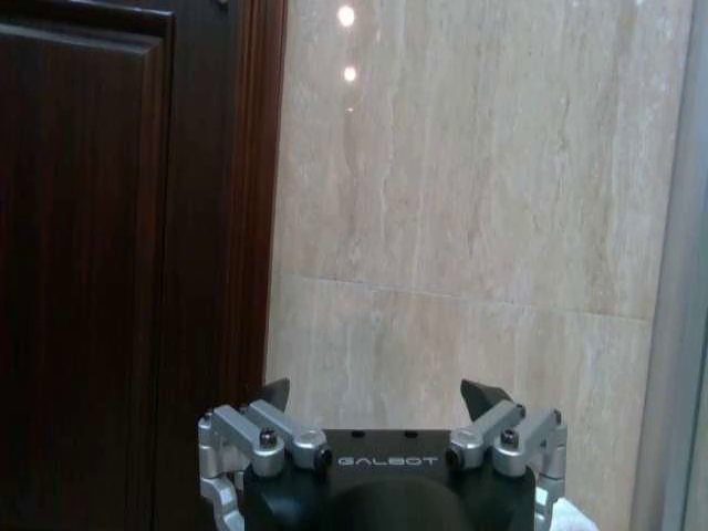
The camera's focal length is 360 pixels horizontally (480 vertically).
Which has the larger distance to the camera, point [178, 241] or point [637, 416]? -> Of point [178, 241] and point [637, 416], the one sitting further away is point [178, 241].
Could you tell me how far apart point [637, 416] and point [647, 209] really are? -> The segment joining point [637, 416] and point [647, 209] has a length of 8.0 inches.
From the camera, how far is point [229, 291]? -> From where the picture was taken, point [229, 291] is about 17.1 inches away.
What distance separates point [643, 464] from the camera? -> In camera coordinates, point [643, 464] has a depth of 18.1 inches.
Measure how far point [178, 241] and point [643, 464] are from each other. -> A straight line from point [178, 241] to point [643, 464] would be 27.0 inches long.
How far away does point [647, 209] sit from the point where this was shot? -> The estimated depth of point [647, 209] from the camera is 17.9 inches.
